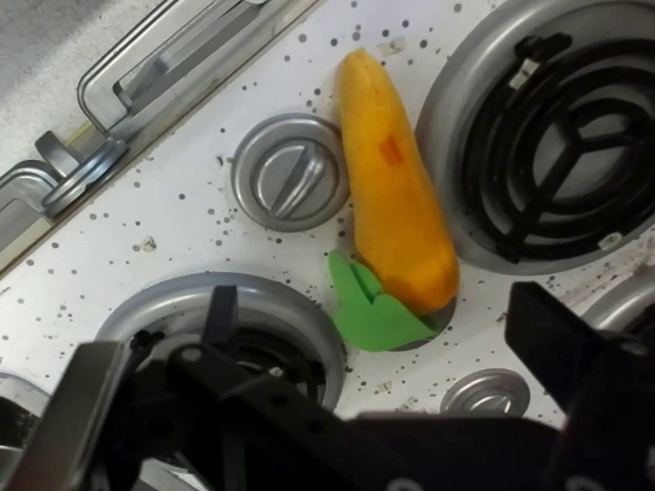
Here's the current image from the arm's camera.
Tell me how far into the scene point (149, 387) sits, measured from the camera. No need to be exact. Answer in a sentence.

The camera is 0.10 meters from point (149, 387).

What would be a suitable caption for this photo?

Toy carrot on a speckled toy stovetop

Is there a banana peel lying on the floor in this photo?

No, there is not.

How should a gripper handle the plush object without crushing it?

Grip it gently around its middle.

